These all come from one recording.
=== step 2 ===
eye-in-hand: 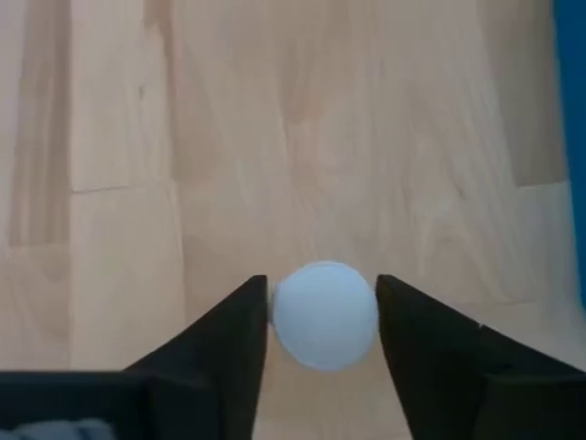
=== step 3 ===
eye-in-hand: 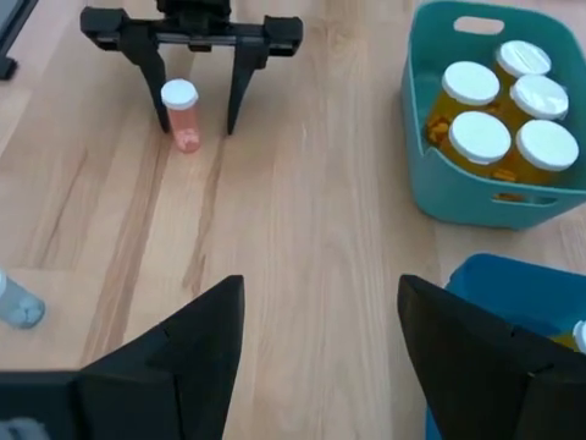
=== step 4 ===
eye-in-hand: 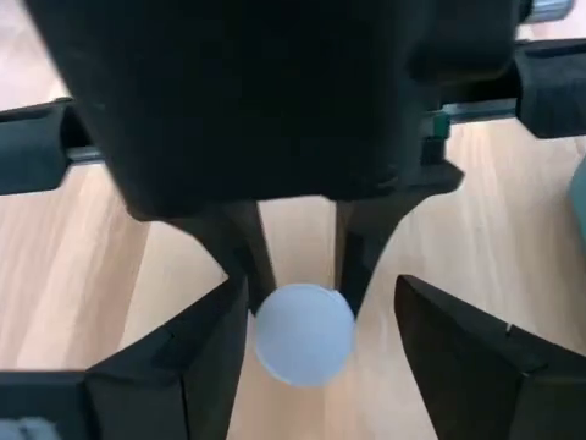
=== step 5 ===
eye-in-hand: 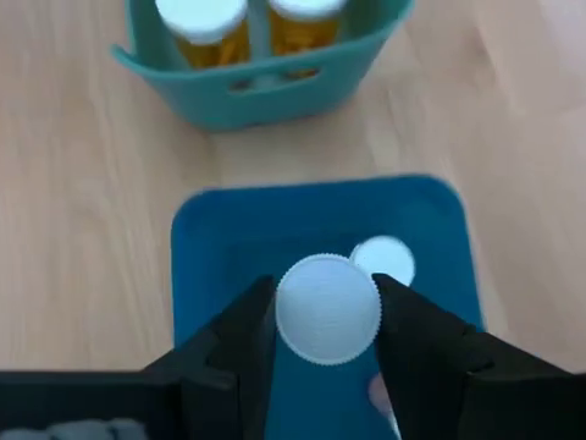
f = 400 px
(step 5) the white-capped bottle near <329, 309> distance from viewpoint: 9.4 cm
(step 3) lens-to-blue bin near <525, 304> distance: 29.1 cm
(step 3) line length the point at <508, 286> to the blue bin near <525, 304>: 3.1 cm
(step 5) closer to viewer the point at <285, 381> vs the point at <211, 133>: the point at <285, 381>
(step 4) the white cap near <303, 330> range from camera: 10.2 cm
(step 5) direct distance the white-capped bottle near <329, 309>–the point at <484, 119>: 21.3 cm
